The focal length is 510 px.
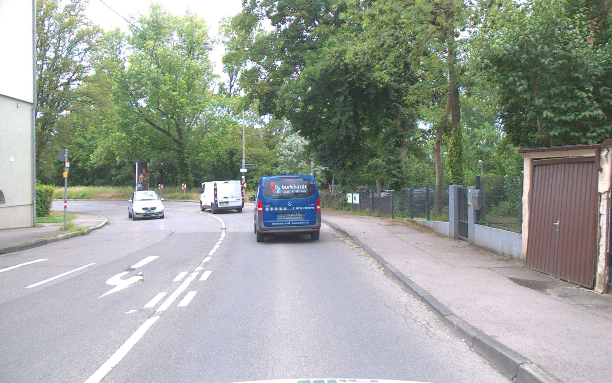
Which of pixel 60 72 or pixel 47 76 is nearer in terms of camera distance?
pixel 47 76

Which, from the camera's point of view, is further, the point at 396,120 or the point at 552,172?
the point at 396,120

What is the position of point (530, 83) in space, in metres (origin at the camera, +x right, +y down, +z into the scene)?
(4.17, -1.89, 9.78)

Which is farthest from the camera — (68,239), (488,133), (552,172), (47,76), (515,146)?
(488,133)

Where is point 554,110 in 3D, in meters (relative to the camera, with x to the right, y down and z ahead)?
(4.66, -1.41, 9.84)

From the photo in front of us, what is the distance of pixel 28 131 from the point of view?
20611 millimetres

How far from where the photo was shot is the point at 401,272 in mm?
8973

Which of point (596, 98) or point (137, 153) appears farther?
point (137, 153)

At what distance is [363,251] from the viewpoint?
12252 mm

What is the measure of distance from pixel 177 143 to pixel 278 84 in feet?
91.5

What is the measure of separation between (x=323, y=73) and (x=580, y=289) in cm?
1854

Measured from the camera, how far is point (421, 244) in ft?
41.6

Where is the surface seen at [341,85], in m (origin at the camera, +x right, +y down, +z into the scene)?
(1.45, -4.71, 24.79)

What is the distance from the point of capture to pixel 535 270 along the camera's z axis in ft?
29.4

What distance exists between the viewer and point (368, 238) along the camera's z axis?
1413cm

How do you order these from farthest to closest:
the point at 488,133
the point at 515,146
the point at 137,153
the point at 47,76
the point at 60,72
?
the point at 488,133
the point at 137,153
the point at 60,72
the point at 47,76
the point at 515,146

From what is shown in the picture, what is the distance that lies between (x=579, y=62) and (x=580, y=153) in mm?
2068

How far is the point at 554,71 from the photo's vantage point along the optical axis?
391 inches

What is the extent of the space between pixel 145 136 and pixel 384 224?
38.2 m

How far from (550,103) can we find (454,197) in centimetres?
355

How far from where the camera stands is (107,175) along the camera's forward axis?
7269 cm

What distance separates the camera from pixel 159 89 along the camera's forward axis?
160 feet

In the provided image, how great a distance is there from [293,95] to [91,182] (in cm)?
5847
